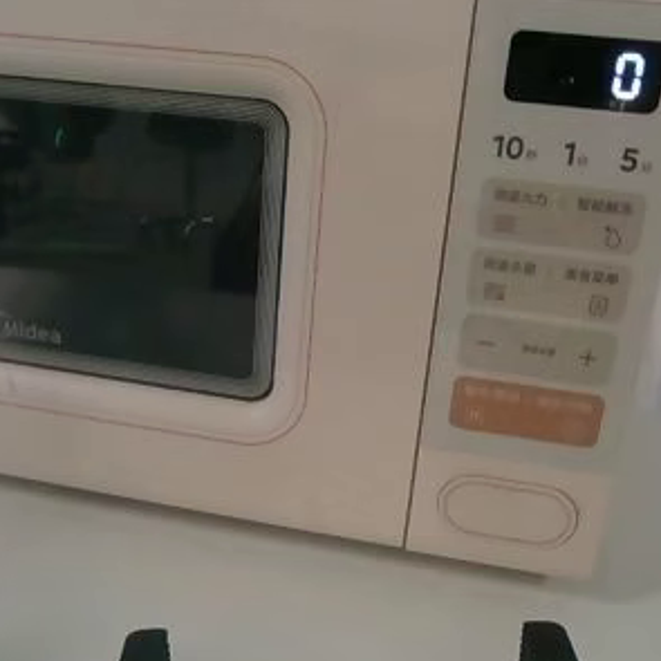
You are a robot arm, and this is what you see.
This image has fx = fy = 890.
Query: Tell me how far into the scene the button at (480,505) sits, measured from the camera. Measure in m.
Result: Approximately 0.371 m.
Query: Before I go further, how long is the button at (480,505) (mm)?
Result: Approximately 57 mm.
